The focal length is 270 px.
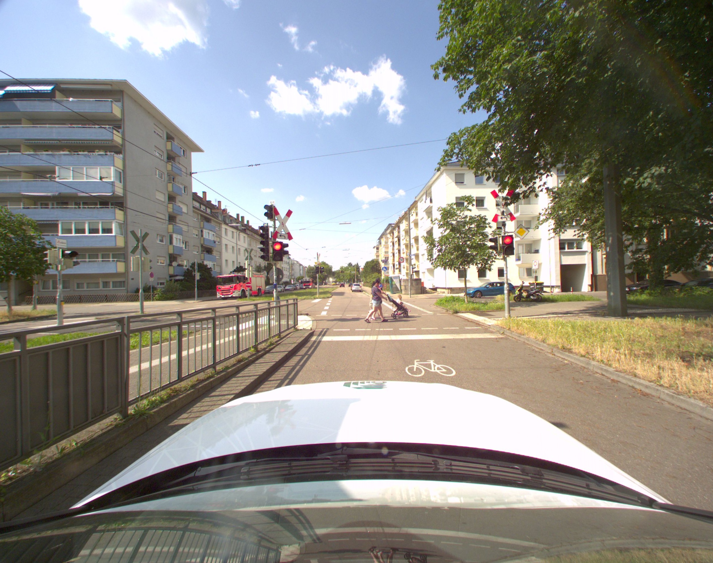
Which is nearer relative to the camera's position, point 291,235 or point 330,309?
point 291,235

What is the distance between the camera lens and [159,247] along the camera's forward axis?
33.6 metres

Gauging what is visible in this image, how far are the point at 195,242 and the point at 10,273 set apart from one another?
2942cm

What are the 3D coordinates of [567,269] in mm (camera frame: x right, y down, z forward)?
(24446, -1234, 31583)

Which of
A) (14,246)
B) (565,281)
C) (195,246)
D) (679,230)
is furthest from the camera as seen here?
(195,246)

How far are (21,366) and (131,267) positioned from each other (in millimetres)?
10399

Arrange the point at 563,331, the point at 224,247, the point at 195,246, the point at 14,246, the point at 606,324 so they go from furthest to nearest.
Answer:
the point at 224,247
the point at 195,246
the point at 14,246
the point at 606,324
the point at 563,331

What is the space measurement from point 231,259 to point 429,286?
139 ft

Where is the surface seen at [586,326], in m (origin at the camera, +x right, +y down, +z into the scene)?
(5.67, 1.17, 6.72)

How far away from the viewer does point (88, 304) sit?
27.1 m

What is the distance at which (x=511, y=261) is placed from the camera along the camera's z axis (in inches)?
1234

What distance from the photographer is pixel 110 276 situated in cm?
2841

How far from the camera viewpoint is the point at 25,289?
28.8m

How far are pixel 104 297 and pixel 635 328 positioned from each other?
132 feet

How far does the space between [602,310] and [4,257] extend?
29.4 meters

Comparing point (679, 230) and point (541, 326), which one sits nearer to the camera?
point (541, 326)

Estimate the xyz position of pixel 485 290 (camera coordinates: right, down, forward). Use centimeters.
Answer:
(1078, 93, 2328)

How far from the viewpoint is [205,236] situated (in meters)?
45.7

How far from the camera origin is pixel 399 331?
7825 mm

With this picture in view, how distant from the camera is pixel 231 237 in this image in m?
57.0

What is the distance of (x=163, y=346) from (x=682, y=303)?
1618 centimetres

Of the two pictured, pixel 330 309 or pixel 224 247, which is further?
pixel 224 247

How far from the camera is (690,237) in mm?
10636
